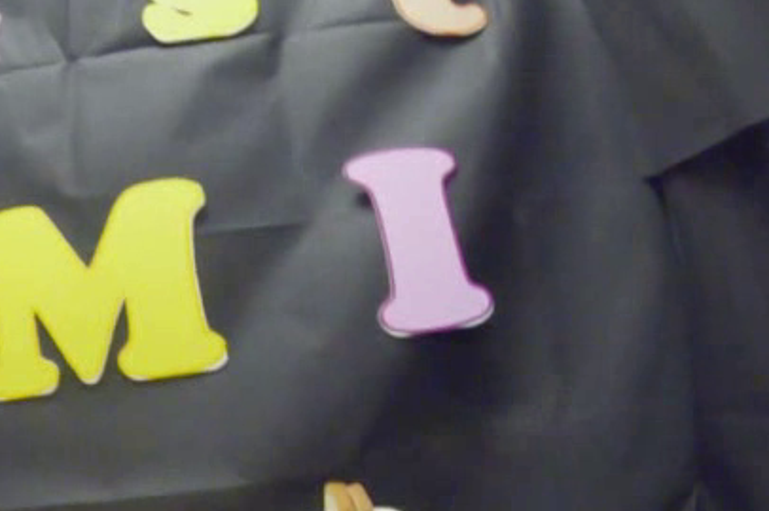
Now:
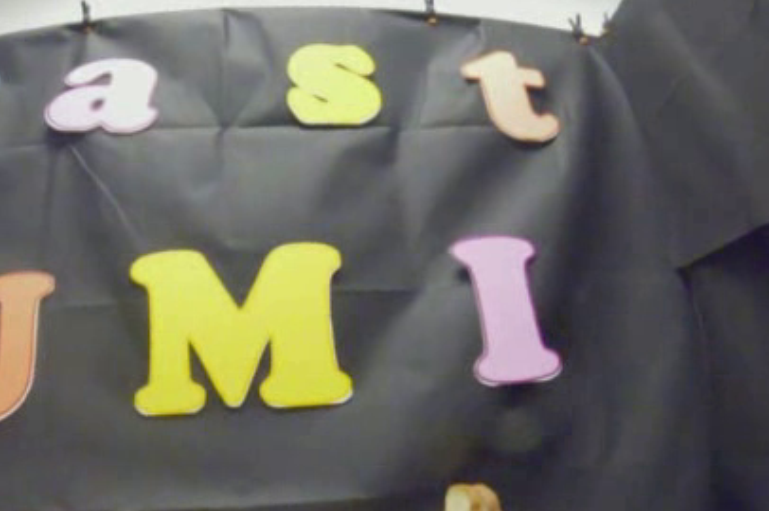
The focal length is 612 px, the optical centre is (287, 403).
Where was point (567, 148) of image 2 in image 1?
[497, 43]
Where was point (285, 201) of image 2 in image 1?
[138, 135]
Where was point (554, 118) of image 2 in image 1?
[479, 8]
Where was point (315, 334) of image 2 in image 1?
[178, 289]
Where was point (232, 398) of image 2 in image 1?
[87, 373]
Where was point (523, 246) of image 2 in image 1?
[440, 159]
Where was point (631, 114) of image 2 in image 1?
[579, 1]
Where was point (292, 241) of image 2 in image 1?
[146, 179]
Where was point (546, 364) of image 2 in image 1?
[473, 305]
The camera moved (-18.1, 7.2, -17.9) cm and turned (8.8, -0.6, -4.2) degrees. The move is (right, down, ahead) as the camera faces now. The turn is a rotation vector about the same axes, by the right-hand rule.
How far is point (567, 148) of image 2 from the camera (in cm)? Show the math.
Same point in image 1: (497, 43)
Lens distortion: too large to triangulate
Depth: about 105.1 cm
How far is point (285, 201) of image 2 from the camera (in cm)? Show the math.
Same point in image 1: (138, 135)
Lens distortion: too large to triangulate
Depth: about 104.1 cm
